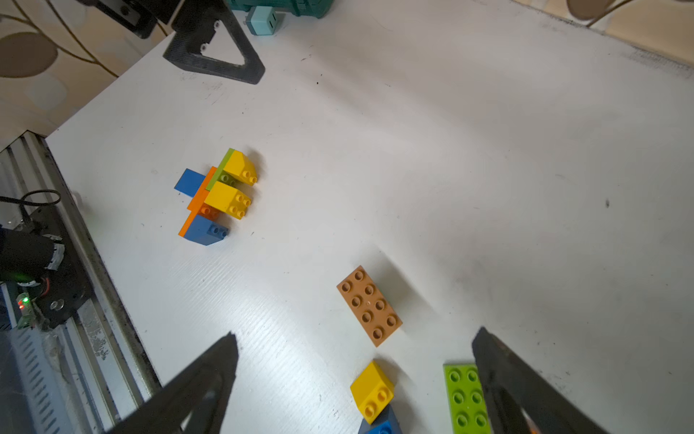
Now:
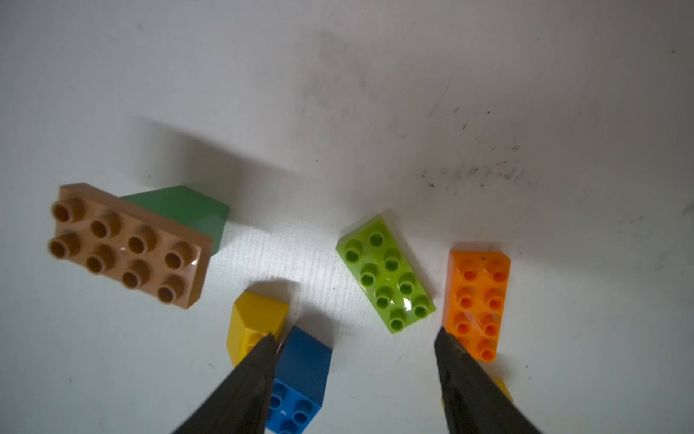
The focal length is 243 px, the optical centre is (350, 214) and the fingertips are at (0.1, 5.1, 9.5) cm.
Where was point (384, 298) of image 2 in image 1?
[463, 419]
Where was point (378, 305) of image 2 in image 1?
[457, 422]
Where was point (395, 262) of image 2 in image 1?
[478, 399]
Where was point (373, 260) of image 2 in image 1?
[464, 388]
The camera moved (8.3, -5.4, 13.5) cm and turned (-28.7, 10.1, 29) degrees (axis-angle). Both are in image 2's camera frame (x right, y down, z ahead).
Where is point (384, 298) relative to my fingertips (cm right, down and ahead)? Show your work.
Match in image 1: (463, 419)
Lens distortion: small, but non-square pixels can throw off triangulation
Estimated depth ~ 14.9 cm
Right of the camera ~ 2.1 cm
Down from the camera ~ 4.8 cm
Offset = (right, down, depth) - fingertips = (2.1, 4.8, 14.9) - (0.1, 5.1, 9.5) = (2.0, -0.3, 5.4) cm
Would closing now pinch that exact spot? no
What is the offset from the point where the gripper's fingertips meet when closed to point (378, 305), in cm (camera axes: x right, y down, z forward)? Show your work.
Match in image 1: (457, 422)
Lens distortion: small, but non-square pixels can throw off triangulation
Estimated depth ~ 14.9 cm
Right of the camera ~ 1.7 cm
Down from the camera ~ 5.2 cm
Offset = (right, down, depth) - fingertips = (1.7, 5.2, 14.9) - (0.1, 5.1, 9.5) = (1.6, 0.1, 5.4) cm
Would closing now pinch that exact spot? no
